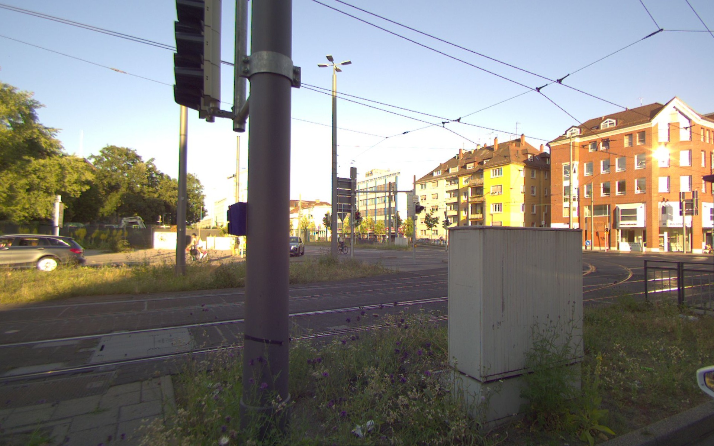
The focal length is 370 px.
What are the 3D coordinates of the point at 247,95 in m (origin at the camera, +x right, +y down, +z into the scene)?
(-0.66, -0.74, 2.16)

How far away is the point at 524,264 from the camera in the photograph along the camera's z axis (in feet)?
9.25

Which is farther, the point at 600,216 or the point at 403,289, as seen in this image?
the point at 600,216

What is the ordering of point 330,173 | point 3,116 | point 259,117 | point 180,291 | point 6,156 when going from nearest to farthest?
point 259,117, point 180,291, point 330,173, point 3,116, point 6,156

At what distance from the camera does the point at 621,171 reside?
172ft

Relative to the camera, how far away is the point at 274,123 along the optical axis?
2162 mm

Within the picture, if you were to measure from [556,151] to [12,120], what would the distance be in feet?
254

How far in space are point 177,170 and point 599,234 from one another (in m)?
59.8

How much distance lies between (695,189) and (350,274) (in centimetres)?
5717

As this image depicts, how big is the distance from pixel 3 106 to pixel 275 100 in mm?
57649

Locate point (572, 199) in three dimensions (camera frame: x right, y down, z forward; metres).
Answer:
(33.45, -3.90, 57.53)

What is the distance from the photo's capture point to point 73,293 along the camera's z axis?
8.50m

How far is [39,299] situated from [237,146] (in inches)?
1139

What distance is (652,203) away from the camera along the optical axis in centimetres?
4928

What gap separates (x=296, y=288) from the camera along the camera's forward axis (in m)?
9.69

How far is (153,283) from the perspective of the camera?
9.43 meters

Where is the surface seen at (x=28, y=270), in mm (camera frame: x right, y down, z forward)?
(-11038, 1420, 12209)

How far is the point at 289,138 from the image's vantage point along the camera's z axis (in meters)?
2.18

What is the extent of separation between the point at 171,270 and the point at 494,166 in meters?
67.0

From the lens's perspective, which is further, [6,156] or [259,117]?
[6,156]

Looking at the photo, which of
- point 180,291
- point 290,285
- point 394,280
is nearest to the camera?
point 180,291

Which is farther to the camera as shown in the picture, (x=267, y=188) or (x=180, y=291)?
(x=180, y=291)

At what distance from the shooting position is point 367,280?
11.3 metres
